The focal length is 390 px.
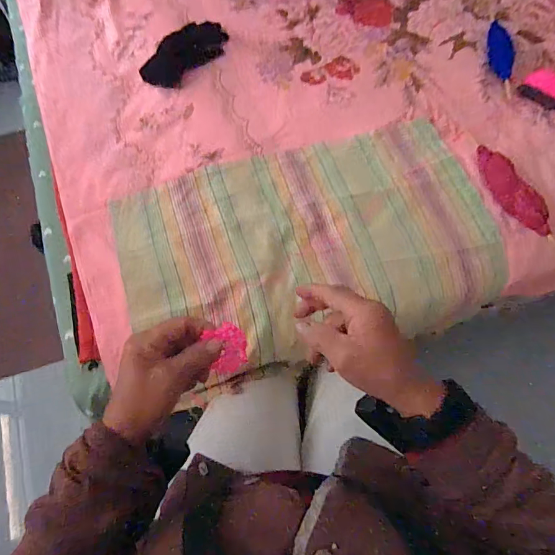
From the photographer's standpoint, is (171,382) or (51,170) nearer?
(171,382)

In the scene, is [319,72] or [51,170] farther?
[319,72]

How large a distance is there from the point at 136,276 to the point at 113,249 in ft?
0.216

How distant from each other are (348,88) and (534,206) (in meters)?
0.415

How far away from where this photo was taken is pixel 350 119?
2.608 feet

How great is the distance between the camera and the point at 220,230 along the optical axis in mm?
635

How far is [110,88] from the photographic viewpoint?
0.810m

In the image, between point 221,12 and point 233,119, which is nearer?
point 233,119

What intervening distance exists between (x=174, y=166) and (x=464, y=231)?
1.648 feet

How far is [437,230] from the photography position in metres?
0.673

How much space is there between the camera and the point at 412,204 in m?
0.692

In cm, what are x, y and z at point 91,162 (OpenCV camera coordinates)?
(-34.3, -20.9, 70.4)

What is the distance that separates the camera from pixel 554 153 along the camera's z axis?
2.606 feet

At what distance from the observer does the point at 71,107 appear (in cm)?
78.3

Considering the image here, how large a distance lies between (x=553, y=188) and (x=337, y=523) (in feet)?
2.386

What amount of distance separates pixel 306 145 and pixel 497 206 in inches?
13.40

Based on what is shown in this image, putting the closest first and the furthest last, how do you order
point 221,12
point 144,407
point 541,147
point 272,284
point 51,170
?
point 144,407 → point 272,284 → point 51,170 → point 541,147 → point 221,12

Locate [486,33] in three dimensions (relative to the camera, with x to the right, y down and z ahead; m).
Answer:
(0.447, -0.526, 0.941)

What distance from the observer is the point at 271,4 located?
970 mm

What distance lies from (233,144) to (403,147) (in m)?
0.310

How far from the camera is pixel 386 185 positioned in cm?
70.3

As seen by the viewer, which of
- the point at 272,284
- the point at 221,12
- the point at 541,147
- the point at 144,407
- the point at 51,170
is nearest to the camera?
the point at 144,407

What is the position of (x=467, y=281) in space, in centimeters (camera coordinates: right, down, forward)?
(30.5, 0.9, 67.0)
